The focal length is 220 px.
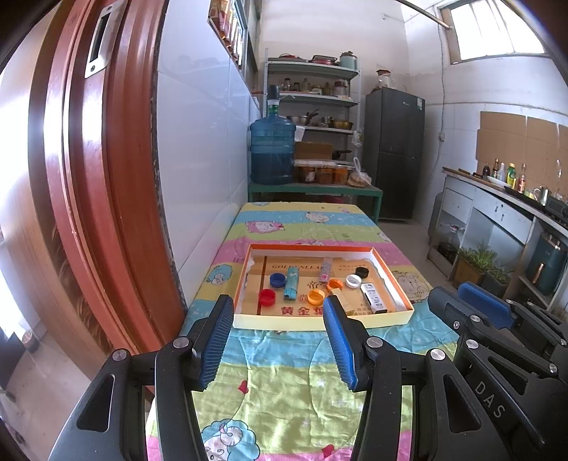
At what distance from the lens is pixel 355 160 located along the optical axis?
1.240 meters

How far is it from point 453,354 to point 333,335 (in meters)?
0.333

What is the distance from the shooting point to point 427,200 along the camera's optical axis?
2090 mm

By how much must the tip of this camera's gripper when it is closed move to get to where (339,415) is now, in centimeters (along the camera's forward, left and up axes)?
(6.4, -7.0, -17.1)

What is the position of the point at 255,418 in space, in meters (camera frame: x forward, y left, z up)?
(0.193, 0.028, -0.204)

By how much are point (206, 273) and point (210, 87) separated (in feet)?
1.419

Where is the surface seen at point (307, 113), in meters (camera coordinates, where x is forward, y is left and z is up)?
(2.174, -0.314, 1.478)

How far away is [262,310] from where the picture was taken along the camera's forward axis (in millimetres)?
362

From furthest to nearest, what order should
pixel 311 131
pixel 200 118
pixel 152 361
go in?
pixel 311 131
pixel 200 118
pixel 152 361

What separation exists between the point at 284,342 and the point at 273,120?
115.5cm

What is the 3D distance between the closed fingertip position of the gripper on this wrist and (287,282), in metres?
0.284

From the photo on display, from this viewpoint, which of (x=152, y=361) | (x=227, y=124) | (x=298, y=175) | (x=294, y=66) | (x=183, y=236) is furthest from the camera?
(x=294, y=66)

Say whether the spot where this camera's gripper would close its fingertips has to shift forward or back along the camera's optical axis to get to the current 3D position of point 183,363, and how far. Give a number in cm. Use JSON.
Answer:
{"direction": "back", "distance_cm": 6.4}

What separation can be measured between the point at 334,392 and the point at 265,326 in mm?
144

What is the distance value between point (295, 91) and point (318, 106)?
14.54 inches

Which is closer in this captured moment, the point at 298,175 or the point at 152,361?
the point at 152,361

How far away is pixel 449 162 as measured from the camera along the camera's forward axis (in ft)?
5.476

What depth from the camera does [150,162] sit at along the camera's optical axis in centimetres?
22.5

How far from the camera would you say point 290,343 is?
30.1 cm

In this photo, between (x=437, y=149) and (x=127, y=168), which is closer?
(x=127, y=168)

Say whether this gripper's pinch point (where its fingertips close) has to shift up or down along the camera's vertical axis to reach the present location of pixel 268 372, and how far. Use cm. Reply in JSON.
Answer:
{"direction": "down", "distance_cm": 13.7}

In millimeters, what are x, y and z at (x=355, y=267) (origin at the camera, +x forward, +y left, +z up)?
(490, -174, -56)

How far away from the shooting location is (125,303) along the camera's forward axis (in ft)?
0.758

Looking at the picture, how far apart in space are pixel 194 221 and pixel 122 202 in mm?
208

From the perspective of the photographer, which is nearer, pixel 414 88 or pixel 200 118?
pixel 200 118

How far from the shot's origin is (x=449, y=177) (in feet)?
3.950

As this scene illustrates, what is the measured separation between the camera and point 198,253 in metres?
0.415
